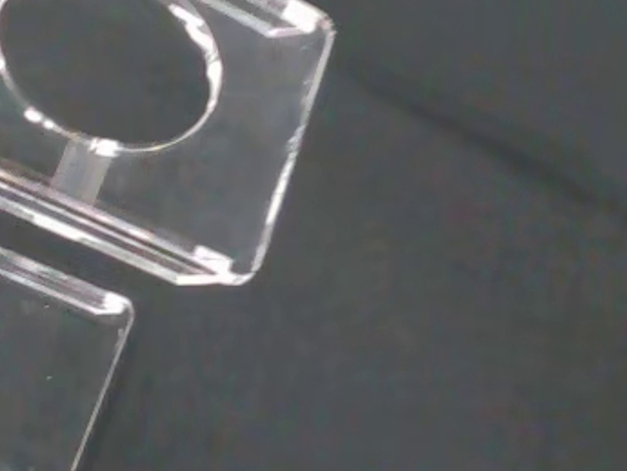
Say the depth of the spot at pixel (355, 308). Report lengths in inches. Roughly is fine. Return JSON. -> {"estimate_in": 18}
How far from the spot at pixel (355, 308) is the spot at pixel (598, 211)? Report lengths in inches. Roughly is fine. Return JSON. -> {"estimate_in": 6}
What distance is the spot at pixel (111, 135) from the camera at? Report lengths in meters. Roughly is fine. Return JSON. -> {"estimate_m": 0.22}
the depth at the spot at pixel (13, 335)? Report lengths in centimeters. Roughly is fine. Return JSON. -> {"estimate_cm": 39}
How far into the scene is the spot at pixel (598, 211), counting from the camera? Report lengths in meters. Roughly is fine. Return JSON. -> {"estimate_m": 0.54}
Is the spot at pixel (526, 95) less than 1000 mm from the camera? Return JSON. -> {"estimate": true}
